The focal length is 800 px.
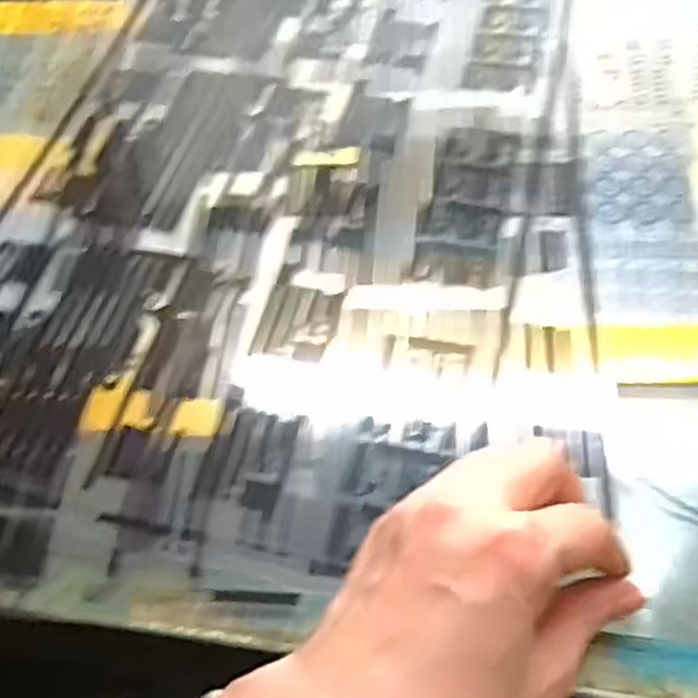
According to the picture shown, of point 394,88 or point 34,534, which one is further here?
point 394,88

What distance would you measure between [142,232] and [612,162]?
0.24 m

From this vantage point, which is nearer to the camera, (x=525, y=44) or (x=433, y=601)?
(x=433, y=601)

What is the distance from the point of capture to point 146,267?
0.39m

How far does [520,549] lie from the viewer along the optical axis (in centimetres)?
22.2

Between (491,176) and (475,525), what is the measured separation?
22.4 cm

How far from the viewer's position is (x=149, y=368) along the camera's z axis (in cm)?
36.0

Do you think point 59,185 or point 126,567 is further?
point 59,185

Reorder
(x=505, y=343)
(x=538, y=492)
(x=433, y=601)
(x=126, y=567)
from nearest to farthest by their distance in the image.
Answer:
(x=433, y=601) < (x=538, y=492) < (x=126, y=567) < (x=505, y=343)

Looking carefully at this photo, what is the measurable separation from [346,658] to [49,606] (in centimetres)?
14.1

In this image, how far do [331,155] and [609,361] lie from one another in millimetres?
183

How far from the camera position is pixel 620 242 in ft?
1.21

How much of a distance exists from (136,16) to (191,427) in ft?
0.98

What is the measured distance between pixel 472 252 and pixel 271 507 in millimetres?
150

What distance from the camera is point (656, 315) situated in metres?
0.34

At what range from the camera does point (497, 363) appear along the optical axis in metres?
0.34

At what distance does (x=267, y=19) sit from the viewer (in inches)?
19.34

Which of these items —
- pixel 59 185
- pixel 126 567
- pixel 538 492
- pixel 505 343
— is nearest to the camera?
pixel 538 492

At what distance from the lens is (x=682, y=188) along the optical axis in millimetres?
382

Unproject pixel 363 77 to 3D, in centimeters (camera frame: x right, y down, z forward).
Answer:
(0.9, -15.5, 45.2)

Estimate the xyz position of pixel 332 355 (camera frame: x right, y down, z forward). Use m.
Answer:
(-0.007, 0.003, 0.352)

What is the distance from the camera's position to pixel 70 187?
0.43 m

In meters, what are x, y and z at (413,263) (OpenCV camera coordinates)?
(0.031, -0.040, 0.374)
